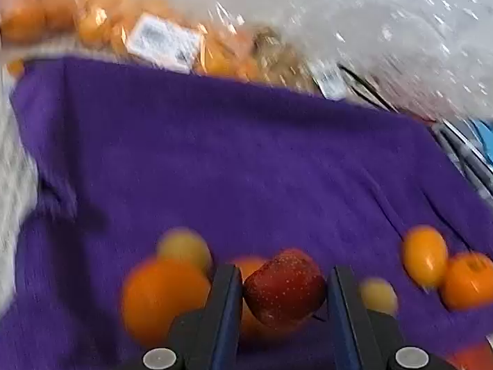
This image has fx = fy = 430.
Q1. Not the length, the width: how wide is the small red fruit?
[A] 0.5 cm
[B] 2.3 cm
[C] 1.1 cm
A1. [B] 2.3 cm

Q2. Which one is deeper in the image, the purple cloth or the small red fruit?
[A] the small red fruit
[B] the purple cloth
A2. [B] the purple cloth

